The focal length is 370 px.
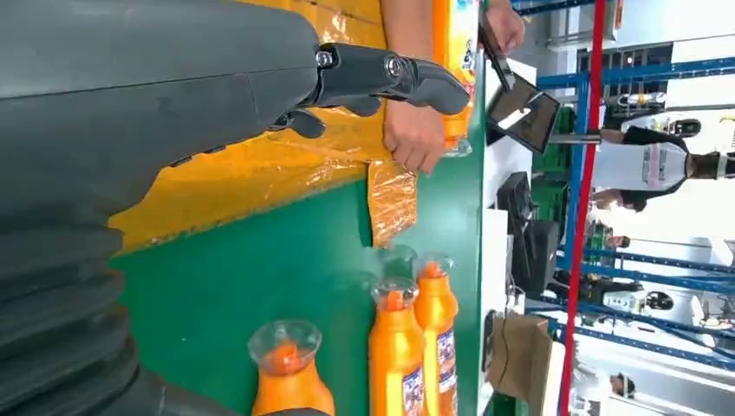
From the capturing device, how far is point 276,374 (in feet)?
1.035

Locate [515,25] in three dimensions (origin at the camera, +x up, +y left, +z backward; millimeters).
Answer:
(349, -268, -697)

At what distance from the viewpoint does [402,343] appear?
47.2 centimetres

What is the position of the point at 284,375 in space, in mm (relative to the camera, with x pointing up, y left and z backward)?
(-142, 76, -315)

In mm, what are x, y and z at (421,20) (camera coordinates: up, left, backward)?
(230, -58, -448)

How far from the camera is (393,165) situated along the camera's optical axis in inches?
19.64

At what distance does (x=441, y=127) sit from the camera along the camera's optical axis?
495 millimetres

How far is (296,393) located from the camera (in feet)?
1.038

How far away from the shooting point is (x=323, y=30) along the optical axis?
1.222ft

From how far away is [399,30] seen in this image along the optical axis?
44.1 centimetres

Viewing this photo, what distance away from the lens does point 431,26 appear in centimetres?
46.4

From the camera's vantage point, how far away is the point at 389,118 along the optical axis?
0.457 m
